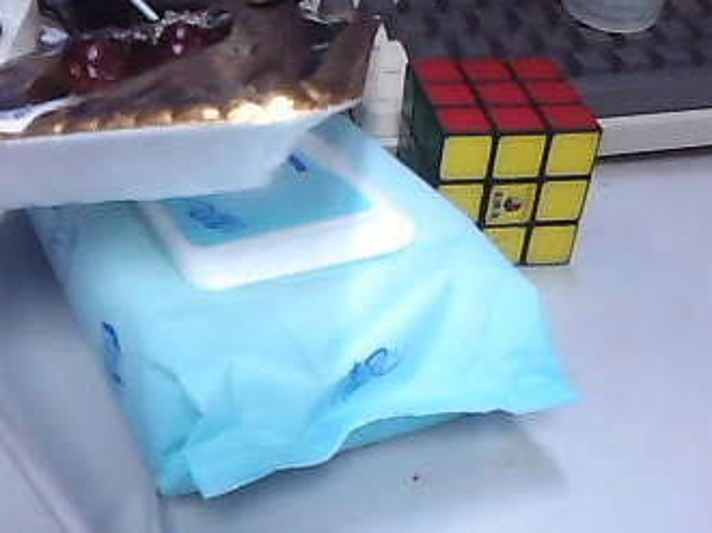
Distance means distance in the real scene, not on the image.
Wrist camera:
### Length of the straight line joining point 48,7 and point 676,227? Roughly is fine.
33 centimetres

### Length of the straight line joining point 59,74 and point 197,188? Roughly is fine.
11 centimetres

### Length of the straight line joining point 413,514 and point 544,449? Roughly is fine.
5 centimetres

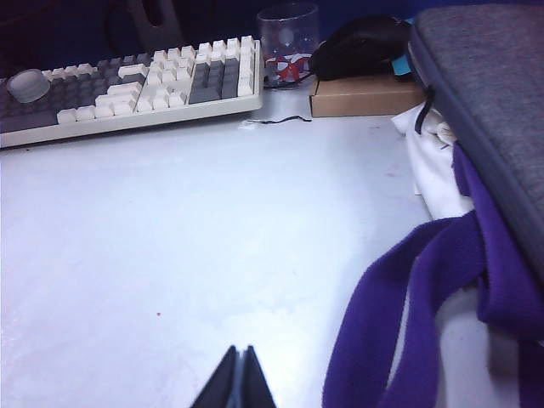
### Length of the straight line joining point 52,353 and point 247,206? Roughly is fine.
18 centimetres

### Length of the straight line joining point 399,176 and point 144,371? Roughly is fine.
26 centimetres

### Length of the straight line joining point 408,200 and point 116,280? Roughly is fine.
24 centimetres

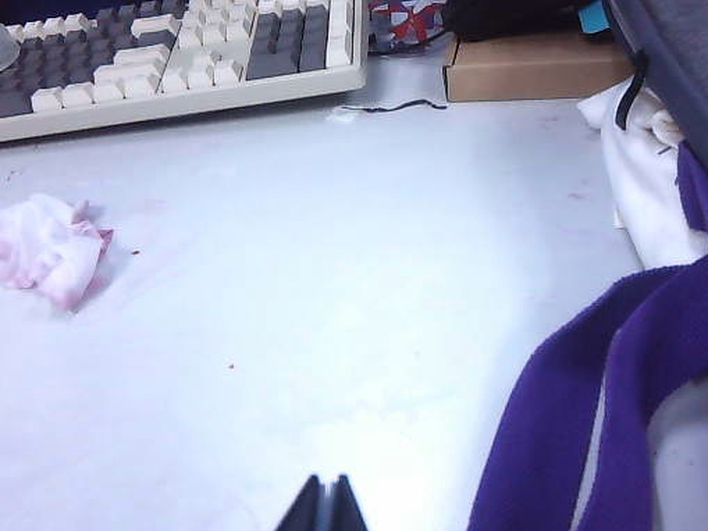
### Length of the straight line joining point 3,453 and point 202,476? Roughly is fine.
9 centimetres

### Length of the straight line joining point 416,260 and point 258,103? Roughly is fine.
20 centimetres

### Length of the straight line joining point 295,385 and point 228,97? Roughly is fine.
25 centimetres

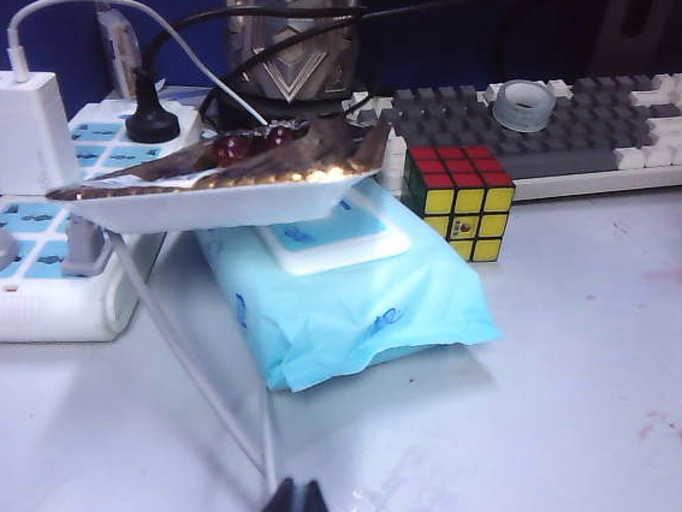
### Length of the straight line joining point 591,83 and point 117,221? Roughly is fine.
41 centimetres

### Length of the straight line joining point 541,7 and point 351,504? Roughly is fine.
53 centimetres

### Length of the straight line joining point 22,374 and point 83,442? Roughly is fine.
6 centimetres

